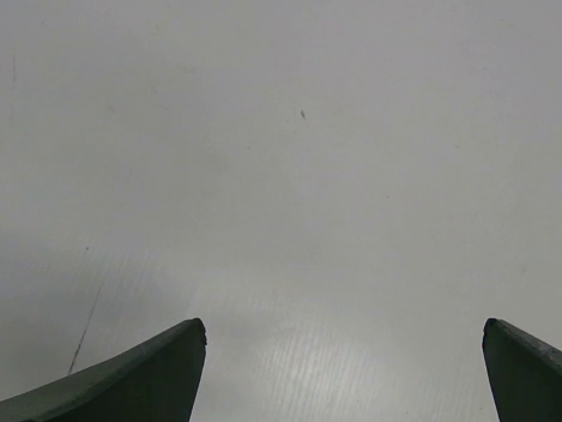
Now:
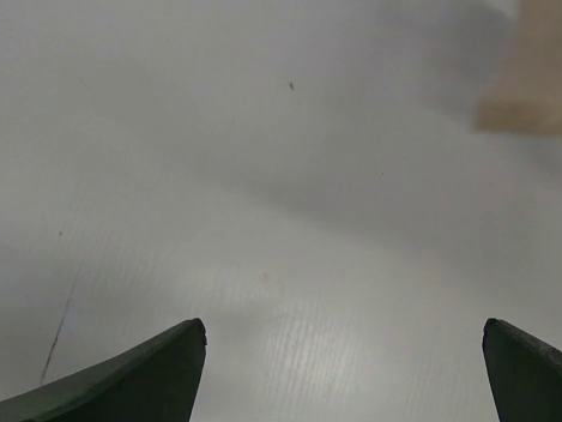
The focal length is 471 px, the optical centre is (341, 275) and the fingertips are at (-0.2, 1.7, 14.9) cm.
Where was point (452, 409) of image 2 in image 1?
[452, 421]
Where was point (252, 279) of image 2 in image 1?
[261, 294]
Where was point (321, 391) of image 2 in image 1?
[325, 401]
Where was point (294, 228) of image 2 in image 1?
[302, 246]
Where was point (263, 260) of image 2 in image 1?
[272, 276]
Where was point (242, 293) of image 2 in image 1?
[253, 306]
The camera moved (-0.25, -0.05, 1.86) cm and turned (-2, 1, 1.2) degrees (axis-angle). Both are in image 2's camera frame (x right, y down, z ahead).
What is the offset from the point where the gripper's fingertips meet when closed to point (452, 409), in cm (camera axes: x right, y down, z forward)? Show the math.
In image 1: (452, 421)
Lens distortion: small
Corrected for the turn = (452, 421) rotated by (2, -1, -1.2) degrees = (445, 400)
Disparity in y = 400 - 409 = -9 px, too small to triangulate
Depth: about 34.5 cm
Right of the camera = (x - centre x) * depth / focal length = (452 - 341) * 34.5 / 471 = 8.1 cm
Down from the camera = (y - centre y) * depth / focal length = (409 - 275) * 34.5 / 471 = 9.8 cm
Offset = (right, down, depth) - fingertips = (8.1, 9.8, 34.5) - (-0.2, 1.7, 14.9) = (8.3, 8.1, 19.6) cm
Would the fingertips close on that exact spot? no
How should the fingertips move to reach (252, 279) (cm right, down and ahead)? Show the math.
In image 1: (261, 294)
Lens distortion: small
Corrected for the turn = (261, 294) rotated by (2, -1, -1.2) degrees = (253, 279)
Disparity in x = 253 - 252 = 1 px, too small to triangulate
Depth: about 30.4 cm
Right of the camera = (x - centre x) * depth / focal length = (252 - 341) * 30.4 / 471 = -5.7 cm
Down from the camera = (y - centre y) * depth / focal length = (279 - 275) * 30.4 / 471 = 0.3 cm
Offset = (right, down, depth) - fingertips = (-5.7, 0.3, 30.4) - (-0.2, 1.7, 14.9) = (-5.5, -1.4, 15.5) cm
Would the fingertips close on that exact spot? no
